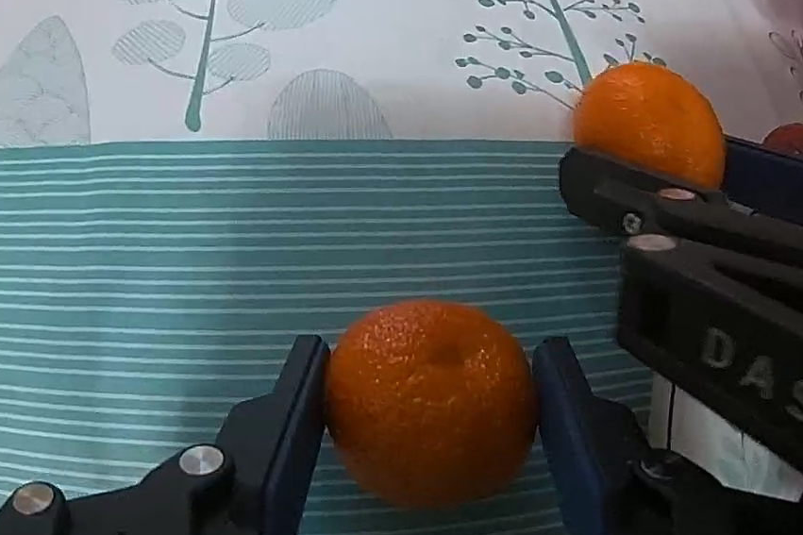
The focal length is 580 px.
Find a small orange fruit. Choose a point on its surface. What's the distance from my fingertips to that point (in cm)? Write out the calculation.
Where the fingertips would meet: at (421, 358), depth ≈ 13.1 cm
Small orange fruit: at (428, 382), depth ≈ 9.9 cm
Forward = object depth - fingertip depth = 9.9 - 13.1 = -3.2 cm
Right of the fingertips ≈ 0.1 cm
Down from the fingertips ≈ -0.4 cm
Distance = √(forward² + right² + down²) = √((-3.2)² + 0.1² + (-0.4)²) = 3.2 cm
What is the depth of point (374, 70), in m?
0.176
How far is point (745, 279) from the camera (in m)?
0.074
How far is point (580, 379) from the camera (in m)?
0.099
